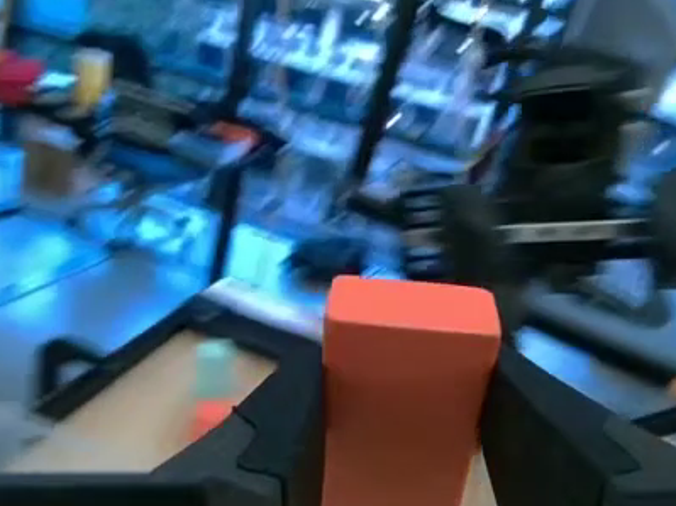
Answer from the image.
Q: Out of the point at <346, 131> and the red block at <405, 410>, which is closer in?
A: the red block at <405, 410>
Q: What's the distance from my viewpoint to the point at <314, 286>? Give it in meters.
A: 2.943 meters
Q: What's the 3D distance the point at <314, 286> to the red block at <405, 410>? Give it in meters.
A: 2.859 meters
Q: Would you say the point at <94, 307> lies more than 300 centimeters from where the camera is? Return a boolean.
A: false
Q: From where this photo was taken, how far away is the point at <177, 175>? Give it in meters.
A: 2.984 meters
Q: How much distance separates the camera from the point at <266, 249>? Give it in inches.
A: 128.0 inches
